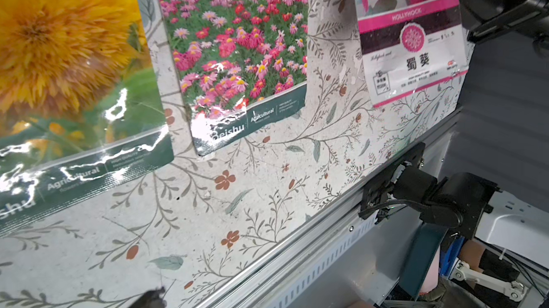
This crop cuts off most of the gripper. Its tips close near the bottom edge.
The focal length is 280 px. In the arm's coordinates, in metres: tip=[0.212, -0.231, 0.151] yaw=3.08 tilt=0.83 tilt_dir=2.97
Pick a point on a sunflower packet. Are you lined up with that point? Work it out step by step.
Sunflower packet: at (32, 122)
Spot straight below the gripper: (140, 153)
Error right in the picture ~ -0.038 m
Error up in the picture ~ 0.034 m
Picture right, in the arm's axes = (cos(yaw), sin(yaw)) = (cos(3.08), sin(3.08)) = (-0.998, 0.062)
Picture up, in the arm's axes = (-sin(yaw), cos(yaw)) = (-0.062, -0.998)
Move = error right * picture right + error up * picture up = -0.038 * (-0.998, 0.062) + 0.034 * (-0.062, -0.998) = (0.036, -0.036) m
Target = tip + move = (0.212, -0.231) + (0.036, -0.036) = (0.248, -0.267) m
Distance to move = sqrt(0.036**2 + (-0.036)**2) = 0.051 m
Lined up (within 0.02 m)? 0.051 >= 0.02, so no
